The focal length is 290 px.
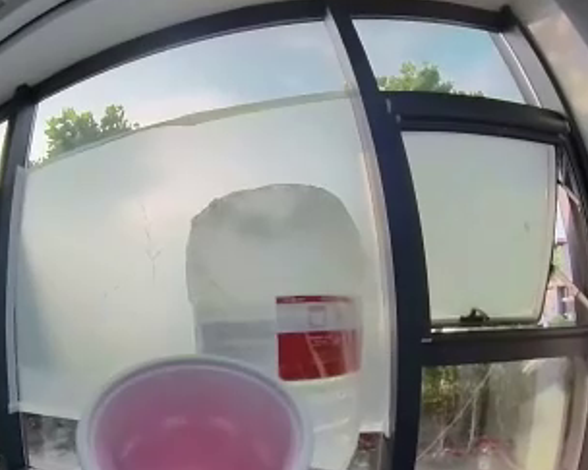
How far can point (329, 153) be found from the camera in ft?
3.754

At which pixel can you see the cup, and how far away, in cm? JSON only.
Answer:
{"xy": [194, 465], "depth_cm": 8.1}

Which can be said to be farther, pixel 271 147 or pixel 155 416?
pixel 271 147

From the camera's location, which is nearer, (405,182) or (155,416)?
(155,416)

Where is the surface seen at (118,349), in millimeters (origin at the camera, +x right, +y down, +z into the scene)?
(-647, 411, 902)

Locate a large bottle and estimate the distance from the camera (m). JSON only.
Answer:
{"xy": [277, 312], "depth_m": 0.329}

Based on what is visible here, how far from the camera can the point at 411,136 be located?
45.36 inches

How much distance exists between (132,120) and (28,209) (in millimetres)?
686

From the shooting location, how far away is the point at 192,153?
114.5 cm

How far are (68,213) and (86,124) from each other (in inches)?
18.88

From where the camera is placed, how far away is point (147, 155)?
114.7 centimetres

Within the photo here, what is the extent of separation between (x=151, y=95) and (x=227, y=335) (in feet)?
4.347

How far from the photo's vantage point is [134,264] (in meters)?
1.006

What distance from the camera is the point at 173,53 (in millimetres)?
1332

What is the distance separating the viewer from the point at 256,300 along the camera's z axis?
33.6cm

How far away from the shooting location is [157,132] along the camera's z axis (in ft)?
3.876

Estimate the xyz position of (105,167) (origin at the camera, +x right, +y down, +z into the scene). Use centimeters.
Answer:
(-79.0, -34.4, 113.8)

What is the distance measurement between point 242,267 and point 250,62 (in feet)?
4.069
